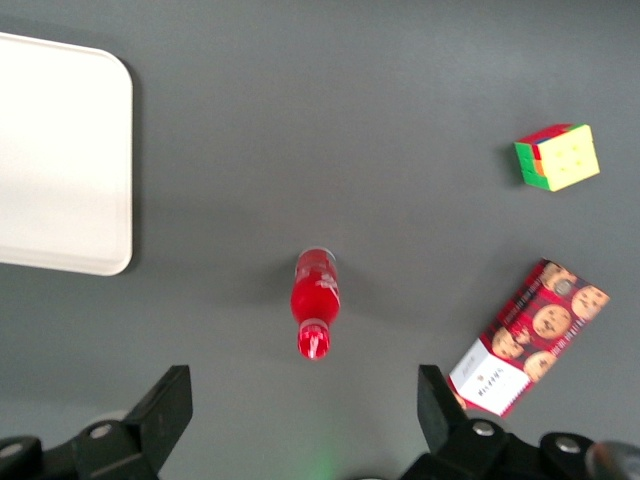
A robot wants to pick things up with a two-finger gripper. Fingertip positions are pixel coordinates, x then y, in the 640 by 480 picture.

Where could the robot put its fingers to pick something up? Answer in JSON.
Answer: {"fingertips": [[287, 321], [339, 319]]}

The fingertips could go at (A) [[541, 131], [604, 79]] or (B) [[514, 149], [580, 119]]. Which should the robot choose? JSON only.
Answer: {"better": "B", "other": "finger_hits_object"}

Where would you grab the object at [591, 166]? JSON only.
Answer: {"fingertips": [[521, 178], [579, 121]]}

